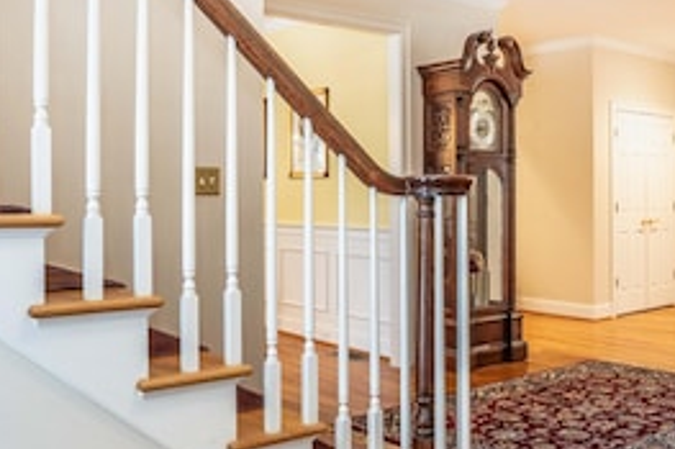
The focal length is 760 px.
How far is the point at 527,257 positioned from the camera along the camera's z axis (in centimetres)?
695

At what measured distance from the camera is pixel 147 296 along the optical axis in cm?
179

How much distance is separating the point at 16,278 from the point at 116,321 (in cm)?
22

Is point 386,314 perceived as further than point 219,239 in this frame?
Yes

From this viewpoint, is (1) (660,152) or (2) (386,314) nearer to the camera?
(2) (386,314)

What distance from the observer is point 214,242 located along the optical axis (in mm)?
2971

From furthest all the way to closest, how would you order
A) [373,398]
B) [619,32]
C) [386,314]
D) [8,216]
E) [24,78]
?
[619,32]
[386,314]
[24,78]
[373,398]
[8,216]

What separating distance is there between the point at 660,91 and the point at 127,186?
19.3ft

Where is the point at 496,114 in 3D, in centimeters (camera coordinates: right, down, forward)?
(109, -75, 500)

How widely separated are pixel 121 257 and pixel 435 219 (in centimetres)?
131

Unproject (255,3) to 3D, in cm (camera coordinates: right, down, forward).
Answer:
(-31, -88, 306)

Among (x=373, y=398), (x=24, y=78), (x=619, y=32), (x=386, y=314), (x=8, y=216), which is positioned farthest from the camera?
(x=619, y=32)

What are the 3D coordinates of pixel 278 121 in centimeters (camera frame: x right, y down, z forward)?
(-44, -83, 618)

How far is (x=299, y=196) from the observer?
601 cm

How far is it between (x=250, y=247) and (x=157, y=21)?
95 centimetres

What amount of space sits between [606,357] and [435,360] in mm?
3377

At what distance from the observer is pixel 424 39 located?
16.4 ft

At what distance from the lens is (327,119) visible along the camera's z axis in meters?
1.97

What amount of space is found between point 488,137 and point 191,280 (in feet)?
11.4

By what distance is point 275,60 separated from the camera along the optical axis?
1920 millimetres

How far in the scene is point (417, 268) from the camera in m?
2.01

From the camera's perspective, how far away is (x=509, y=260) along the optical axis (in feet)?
16.3

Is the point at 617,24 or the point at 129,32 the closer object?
the point at 129,32
